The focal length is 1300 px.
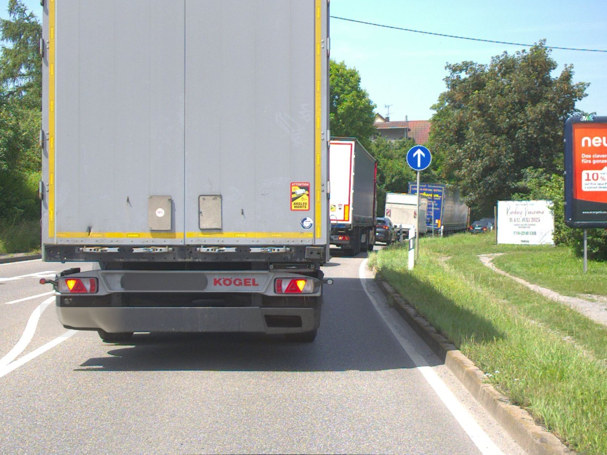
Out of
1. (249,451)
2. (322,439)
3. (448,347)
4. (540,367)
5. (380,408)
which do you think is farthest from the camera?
(448,347)

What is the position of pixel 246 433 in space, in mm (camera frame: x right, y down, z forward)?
(-377, 1353, 8608)

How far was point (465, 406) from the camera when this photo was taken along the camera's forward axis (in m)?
9.88

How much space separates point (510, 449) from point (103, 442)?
2.57 meters

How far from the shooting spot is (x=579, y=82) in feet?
182

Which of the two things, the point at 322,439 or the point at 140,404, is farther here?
the point at 140,404

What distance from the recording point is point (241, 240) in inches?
445

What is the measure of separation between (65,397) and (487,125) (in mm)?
50214

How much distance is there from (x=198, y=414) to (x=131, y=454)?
4.93ft

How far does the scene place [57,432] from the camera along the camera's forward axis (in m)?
8.73

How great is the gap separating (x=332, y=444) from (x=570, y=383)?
2.32m

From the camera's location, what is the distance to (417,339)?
1495 centimetres

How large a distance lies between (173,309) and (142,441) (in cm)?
399

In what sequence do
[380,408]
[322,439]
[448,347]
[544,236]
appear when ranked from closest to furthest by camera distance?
[322,439]
[380,408]
[448,347]
[544,236]

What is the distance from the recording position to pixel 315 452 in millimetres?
8076

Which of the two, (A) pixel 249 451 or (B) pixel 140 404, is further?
(B) pixel 140 404

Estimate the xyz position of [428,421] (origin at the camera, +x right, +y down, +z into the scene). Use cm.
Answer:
(87, 135, 909)

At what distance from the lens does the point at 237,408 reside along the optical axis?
31.5 feet

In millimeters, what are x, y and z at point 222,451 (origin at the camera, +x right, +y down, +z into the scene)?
(-498, 1370, 7999)

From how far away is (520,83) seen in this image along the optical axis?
57.7 metres

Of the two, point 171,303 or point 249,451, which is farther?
point 171,303

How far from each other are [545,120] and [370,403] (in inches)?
1877

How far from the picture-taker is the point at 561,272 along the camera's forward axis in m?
34.0
